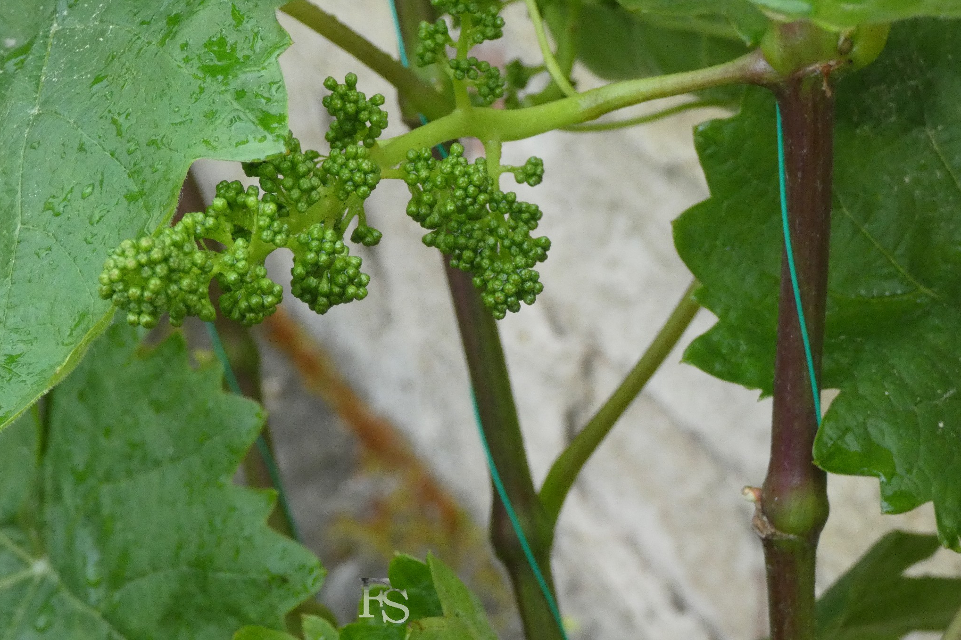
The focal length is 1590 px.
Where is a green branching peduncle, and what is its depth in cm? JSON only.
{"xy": [570, 106], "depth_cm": 26.0}
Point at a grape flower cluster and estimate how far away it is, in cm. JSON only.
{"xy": [341, 192], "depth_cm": 25.1}
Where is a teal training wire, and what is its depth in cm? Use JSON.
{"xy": [792, 261], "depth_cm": 26.2}
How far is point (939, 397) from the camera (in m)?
0.287
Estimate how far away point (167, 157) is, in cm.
24.7
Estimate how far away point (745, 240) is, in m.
0.301
